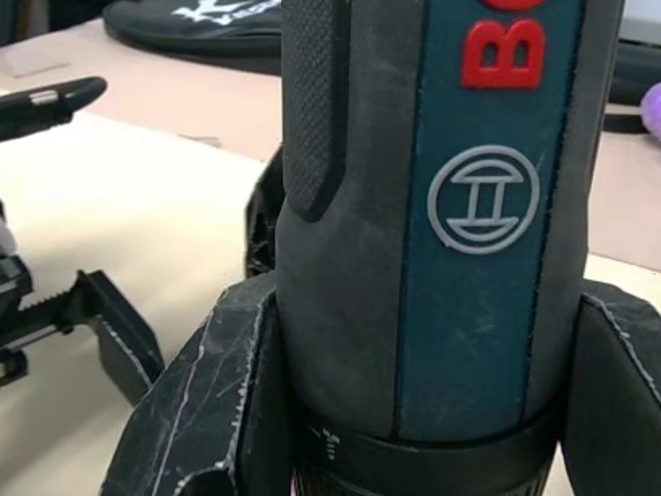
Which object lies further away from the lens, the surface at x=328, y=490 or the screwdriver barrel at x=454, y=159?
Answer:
surface at x=328, y=490
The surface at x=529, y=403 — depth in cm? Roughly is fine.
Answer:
8
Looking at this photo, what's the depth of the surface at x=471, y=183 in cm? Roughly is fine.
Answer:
6
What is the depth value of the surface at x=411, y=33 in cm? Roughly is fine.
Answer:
6
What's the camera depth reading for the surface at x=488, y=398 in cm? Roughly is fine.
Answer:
7
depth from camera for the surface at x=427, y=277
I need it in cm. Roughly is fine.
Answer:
7
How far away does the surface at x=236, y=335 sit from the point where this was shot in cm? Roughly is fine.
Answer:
7
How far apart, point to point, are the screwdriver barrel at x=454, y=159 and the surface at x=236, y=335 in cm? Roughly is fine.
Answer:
3
